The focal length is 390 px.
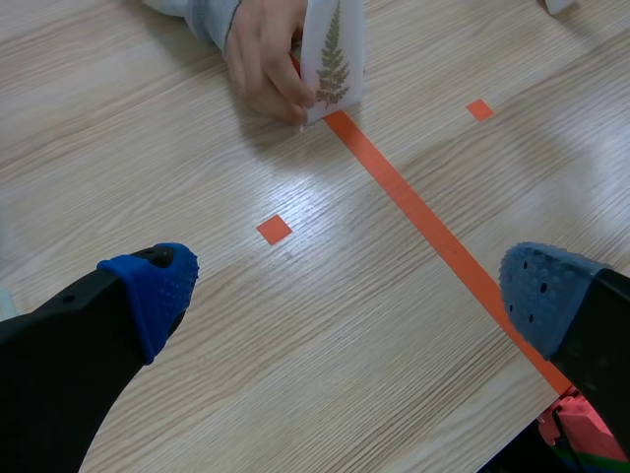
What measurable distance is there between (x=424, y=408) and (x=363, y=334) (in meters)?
0.061

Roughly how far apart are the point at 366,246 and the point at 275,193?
0.271ft

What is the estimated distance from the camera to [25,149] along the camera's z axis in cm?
31.6

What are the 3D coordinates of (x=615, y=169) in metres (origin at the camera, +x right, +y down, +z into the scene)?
(0.244, -0.061, 0.314)

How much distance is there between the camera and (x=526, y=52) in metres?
0.360

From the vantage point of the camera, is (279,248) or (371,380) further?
(279,248)

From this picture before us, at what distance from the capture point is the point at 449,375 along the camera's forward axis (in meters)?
0.257

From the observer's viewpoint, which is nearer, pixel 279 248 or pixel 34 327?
pixel 34 327

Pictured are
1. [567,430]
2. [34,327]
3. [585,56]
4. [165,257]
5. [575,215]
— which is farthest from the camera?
[585,56]

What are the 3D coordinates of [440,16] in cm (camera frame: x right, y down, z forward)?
(12.0, -22.3, 37.5)

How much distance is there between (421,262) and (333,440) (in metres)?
0.136

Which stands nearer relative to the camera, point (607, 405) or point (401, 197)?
point (607, 405)

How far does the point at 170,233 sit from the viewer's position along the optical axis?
0.292 m

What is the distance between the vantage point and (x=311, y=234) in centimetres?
29.2

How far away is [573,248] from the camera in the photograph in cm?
29.0

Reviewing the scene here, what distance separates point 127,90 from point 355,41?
205 millimetres

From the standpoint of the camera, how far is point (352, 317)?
0.887ft

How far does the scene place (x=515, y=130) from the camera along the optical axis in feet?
1.076

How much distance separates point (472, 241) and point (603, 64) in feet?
0.756

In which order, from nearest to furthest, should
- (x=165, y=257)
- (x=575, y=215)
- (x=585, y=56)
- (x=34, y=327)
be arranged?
(x=34, y=327) → (x=165, y=257) → (x=575, y=215) → (x=585, y=56)

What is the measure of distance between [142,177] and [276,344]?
0.171 meters

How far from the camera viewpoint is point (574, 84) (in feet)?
1.136

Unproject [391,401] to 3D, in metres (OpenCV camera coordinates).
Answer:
(0.047, 0.103, 0.251)
